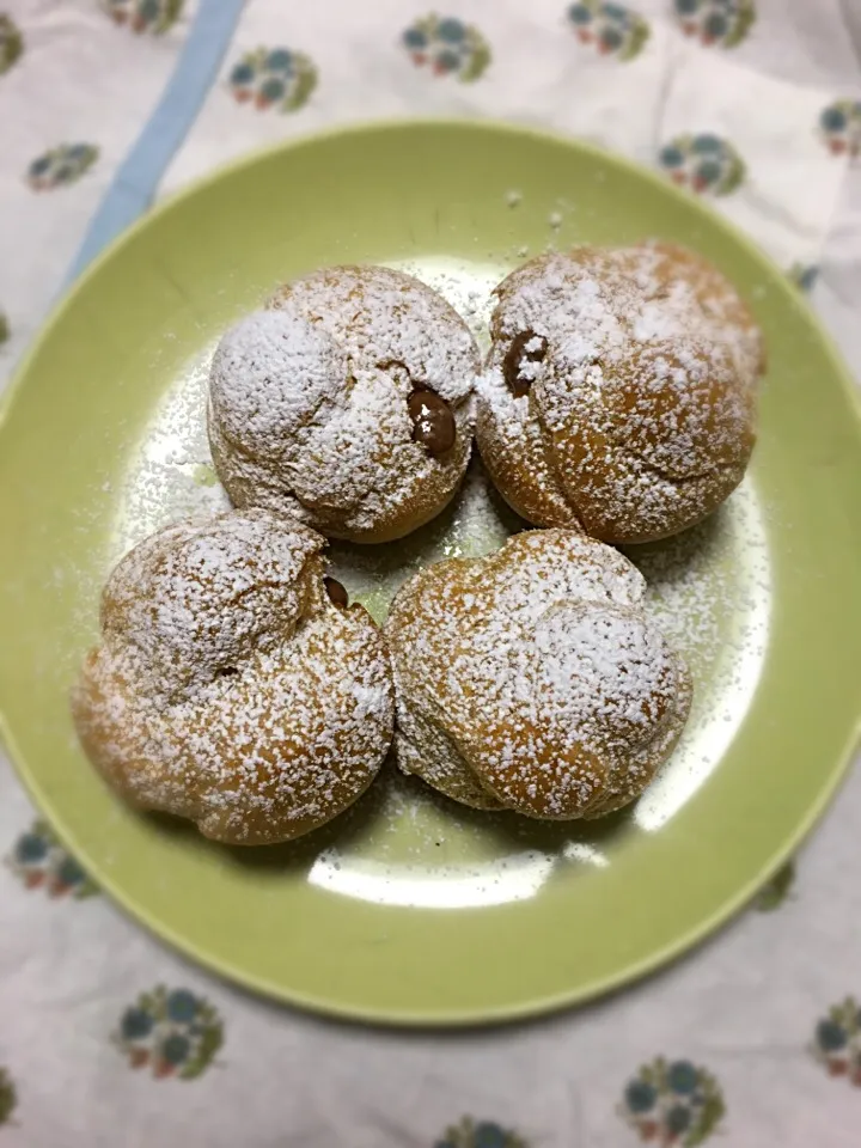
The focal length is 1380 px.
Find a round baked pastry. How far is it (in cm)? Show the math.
Pixel: (234, 682)
Endpoints: (165, 529), (304, 832)
Size in pixels = √((304 − 165)² + (832 − 529)²) = 333 px
Physical size ≈ 7.2 cm
Depth = focal length × physical size / size in pixels = 1380 × 7.2 / 333 = 29.8 cm
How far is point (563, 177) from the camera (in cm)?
33.5
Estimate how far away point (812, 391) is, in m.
0.33
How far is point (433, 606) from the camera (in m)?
0.30
